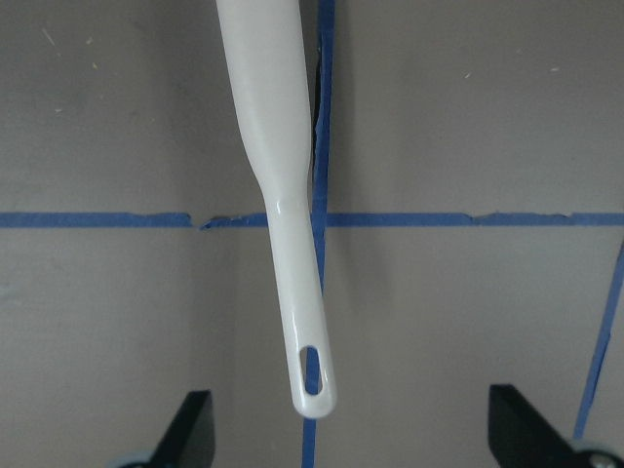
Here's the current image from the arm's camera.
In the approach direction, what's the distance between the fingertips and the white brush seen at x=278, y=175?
0.082 m
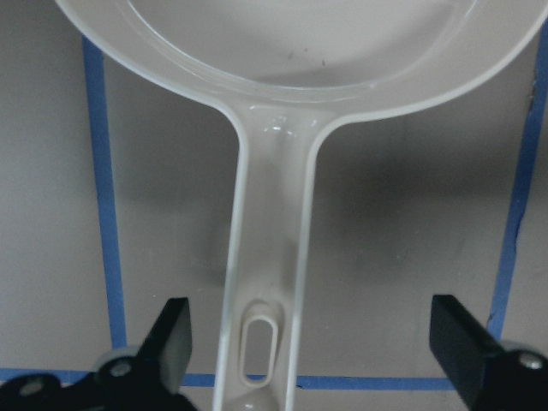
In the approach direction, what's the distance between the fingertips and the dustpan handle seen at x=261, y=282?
0.007 m
